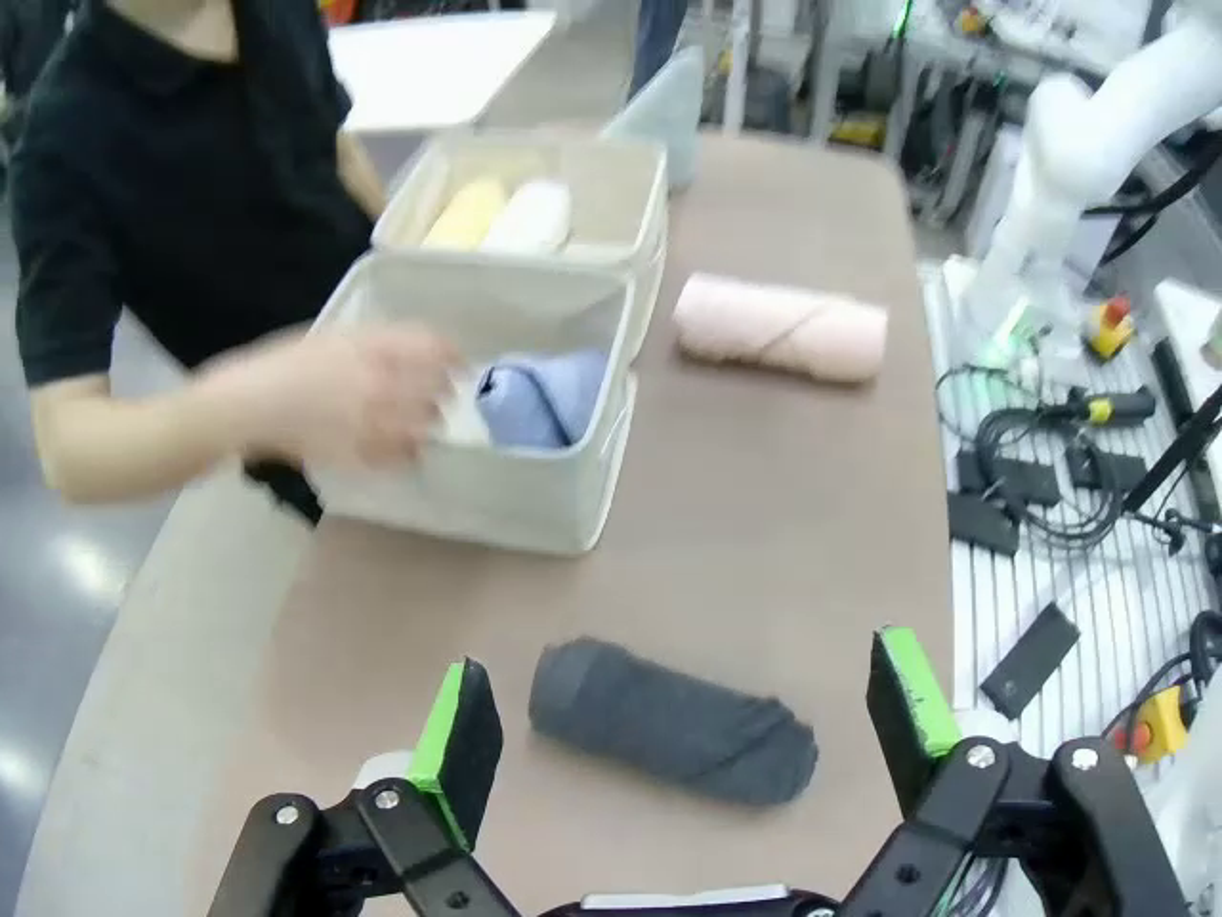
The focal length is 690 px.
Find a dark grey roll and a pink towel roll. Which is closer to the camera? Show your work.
Dark grey roll: at (722, 744), depth ≈ 44.1 cm
Pink towel roll: at (825, 335), depth ≈ 66.7 cm
Comparison: 44.1 < 66.7
Answer: dark grey roll
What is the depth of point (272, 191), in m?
0.60
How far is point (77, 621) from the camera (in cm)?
149.2
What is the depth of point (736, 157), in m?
0.97
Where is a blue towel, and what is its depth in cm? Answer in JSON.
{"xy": [537, 400], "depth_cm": 51.0}
